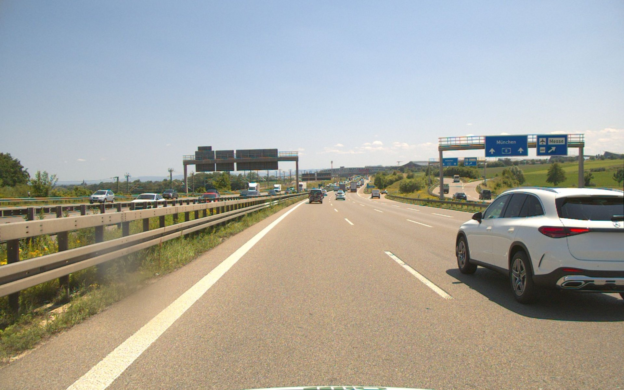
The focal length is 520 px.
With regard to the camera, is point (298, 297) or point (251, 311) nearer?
point (251, 311)

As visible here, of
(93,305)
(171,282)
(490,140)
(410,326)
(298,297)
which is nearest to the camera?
(410,326)

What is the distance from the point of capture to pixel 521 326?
6.30 meters

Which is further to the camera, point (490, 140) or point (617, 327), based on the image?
point (490, 140)

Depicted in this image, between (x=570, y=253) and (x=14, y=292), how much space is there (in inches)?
248

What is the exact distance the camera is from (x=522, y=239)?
7709mm

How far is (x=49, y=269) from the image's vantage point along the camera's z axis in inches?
257

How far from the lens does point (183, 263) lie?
37.5 feet

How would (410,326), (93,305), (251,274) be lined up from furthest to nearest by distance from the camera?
(251,274) → (93,305) → (410,326)

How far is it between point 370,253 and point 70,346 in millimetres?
9565

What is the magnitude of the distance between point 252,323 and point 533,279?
397 centimetres

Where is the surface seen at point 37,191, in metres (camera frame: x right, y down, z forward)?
(-31.89, -0.01, 59.83)

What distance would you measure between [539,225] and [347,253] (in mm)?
6878

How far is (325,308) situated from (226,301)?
149cm

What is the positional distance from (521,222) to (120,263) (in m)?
6.82

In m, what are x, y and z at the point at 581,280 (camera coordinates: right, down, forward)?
(2.98, 0.95, 5.91)

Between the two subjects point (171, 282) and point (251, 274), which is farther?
point (251, 274)

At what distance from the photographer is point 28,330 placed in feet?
19.6

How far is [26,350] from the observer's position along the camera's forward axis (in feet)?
16.4

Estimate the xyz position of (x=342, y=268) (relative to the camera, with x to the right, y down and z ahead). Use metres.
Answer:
(0.53, 1.53, 11.00)

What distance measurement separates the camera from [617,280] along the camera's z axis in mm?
5299

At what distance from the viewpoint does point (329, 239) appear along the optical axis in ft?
59.3

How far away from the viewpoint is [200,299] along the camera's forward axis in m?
7.67
